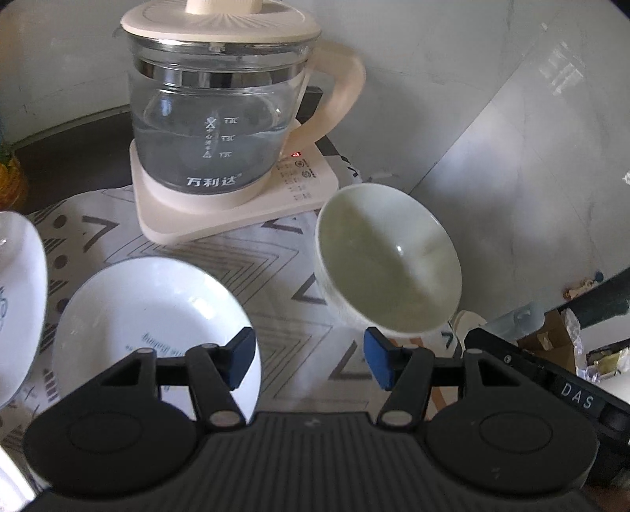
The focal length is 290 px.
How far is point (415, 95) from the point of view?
0.517m

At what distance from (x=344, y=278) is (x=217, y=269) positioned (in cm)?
13.2

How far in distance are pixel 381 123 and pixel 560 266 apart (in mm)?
619

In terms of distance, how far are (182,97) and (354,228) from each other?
21.6 cm

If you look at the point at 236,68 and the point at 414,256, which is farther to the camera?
the point at 414,256

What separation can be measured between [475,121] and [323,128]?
67.7 centimetres

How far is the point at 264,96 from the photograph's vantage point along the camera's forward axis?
0.183 metres

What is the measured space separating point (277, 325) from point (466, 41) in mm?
611

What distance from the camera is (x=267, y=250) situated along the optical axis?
0.297 m

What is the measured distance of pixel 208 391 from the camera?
7.0 centimetres

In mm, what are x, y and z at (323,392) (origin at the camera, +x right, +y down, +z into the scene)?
(12, 116, 250)

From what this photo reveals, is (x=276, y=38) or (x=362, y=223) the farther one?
(x=362, y=223)

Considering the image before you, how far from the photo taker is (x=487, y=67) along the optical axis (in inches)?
18.90

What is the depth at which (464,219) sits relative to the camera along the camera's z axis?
84.9 centimetres

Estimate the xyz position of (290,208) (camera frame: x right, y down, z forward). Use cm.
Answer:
(-2.1, -5.8, 30.6)

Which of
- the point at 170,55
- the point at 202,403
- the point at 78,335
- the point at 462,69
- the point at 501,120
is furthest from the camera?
the point at 501,120

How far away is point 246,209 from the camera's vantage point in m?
0.287

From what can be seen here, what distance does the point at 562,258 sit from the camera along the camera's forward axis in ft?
1.914

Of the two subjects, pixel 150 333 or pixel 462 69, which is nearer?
pixel 150 333

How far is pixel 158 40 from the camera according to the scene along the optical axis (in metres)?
0.120

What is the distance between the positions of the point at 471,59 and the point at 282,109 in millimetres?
539

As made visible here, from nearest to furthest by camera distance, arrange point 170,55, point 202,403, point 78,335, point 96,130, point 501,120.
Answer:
1. point 202,403
2. point 170,55
3. point 78,335
4. point 96,130
5. point 501,120

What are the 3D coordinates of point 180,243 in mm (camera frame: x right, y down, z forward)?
(-128, -20, 270)
